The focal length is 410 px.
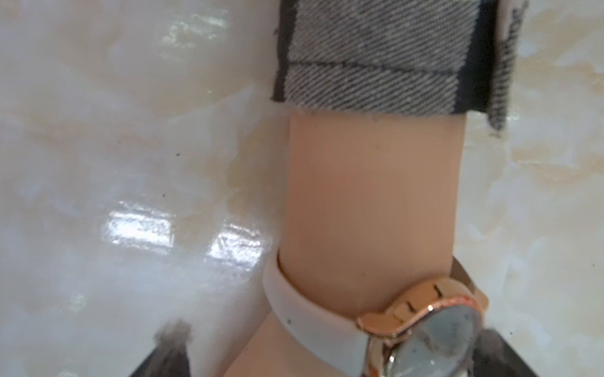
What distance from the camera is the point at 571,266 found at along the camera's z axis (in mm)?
160

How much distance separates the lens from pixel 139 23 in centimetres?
11.4

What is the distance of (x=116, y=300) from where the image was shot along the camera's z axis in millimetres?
140

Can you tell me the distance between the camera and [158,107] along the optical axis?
12.2 centimetres

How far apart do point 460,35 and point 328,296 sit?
62mm

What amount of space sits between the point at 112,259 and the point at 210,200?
0.034 meters

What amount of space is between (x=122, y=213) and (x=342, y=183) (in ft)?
0.246

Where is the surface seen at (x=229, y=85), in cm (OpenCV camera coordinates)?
(-2.2, -2.9, 12.3)

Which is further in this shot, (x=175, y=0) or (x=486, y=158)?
(x=486, y=158)

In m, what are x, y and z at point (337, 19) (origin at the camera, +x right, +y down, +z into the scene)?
(0.007, -0.031, 0.077)

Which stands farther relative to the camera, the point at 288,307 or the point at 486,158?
the point at 486,158

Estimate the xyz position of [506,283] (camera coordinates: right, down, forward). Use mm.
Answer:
(77, 33, 158)

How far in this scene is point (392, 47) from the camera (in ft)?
0.251

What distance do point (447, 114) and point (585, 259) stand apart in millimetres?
118

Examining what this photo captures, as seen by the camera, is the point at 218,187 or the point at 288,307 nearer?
the point at 288,307

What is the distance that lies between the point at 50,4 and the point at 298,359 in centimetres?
11.1

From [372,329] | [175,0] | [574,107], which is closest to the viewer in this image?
[372,329]

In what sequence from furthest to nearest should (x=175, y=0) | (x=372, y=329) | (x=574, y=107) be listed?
(x=574, y=107), (x=175, y=0), (x=372, y=329)

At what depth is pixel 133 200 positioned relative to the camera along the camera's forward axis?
0.427ft

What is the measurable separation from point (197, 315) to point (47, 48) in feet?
0.291

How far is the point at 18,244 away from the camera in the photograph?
0.426ft

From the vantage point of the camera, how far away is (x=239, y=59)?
4.75 inches

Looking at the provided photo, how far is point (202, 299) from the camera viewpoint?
14.3cm
